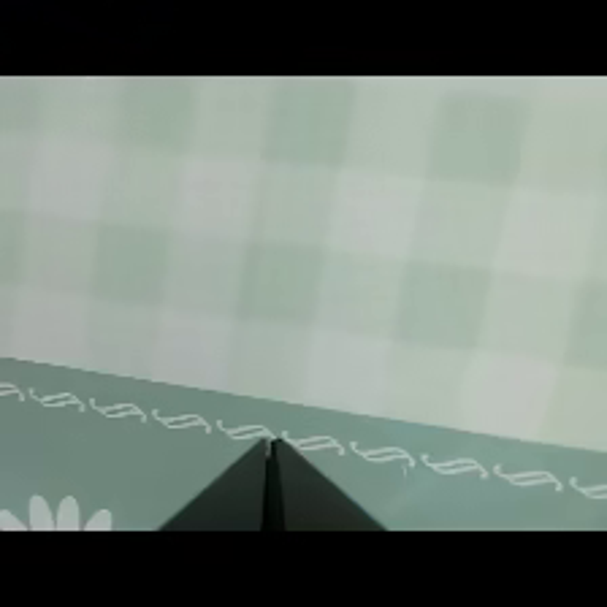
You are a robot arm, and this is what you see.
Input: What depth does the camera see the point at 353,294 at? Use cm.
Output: About 32.1 cm.
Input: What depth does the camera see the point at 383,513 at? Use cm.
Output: About 33.0 cm.
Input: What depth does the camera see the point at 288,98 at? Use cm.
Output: About 31.8 cm.
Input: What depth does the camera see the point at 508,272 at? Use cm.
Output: About 30.5 cm.
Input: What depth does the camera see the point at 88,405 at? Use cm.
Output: About 35.4 cm.
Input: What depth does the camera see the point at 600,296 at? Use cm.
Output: About 29.9 cm.
